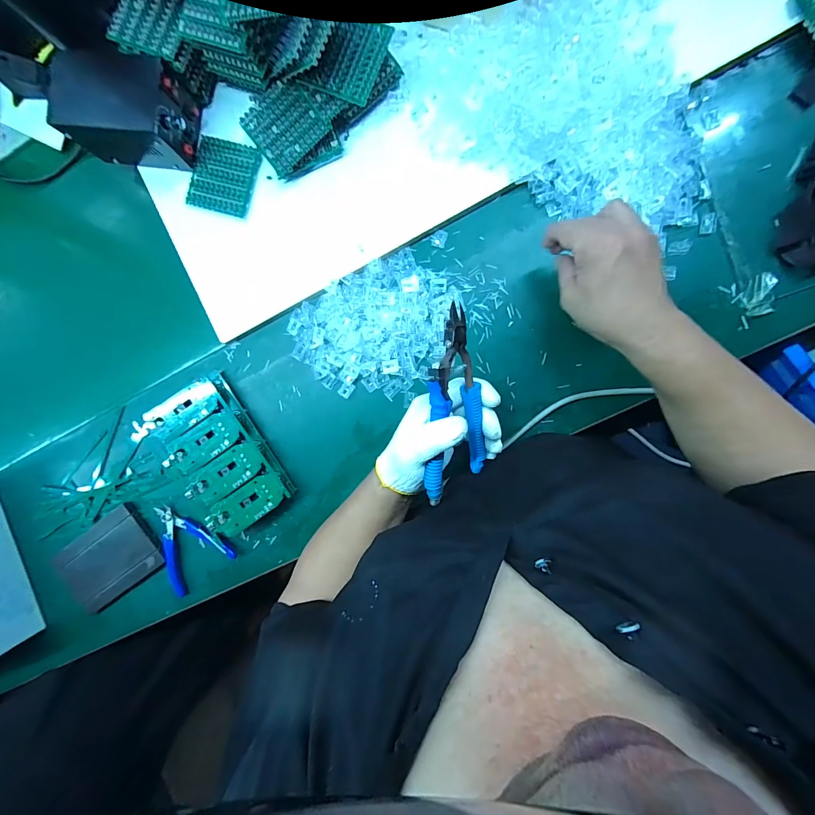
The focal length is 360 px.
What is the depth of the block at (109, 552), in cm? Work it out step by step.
Edge pixels: (67, 591), (151, 530)
Physical size: about 13.8 cm
Size in the image = sqrt((151 - 67)^2 + (591 - 530)^2) = 104 px
Depth = focal length * physical size / size in the image = 360 * 13.8 / 104 = 47.8 cm
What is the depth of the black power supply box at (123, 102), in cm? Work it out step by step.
Edge pixels: (47, 112), (199, 113)
Physical size: about 18.6 cm
Size in the image = sqrt((199 - 47)^2 + (113 - 112)^2) = 152 px
Depth = focal length * physical size / size in the image = 360 * 18.6 / 152 = 44.1 cm
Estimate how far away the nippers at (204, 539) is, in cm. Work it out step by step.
Edge pixels: (154, 509), (236, 555)
Physical size: about 12.2 cm
Size in the image = sqrt((236 - 154)^2 + (555 - 509)^2) = 94 px
Depth = focal length * physical size / size in the image = 360 * 12.2 / 94 = 46.7 cm
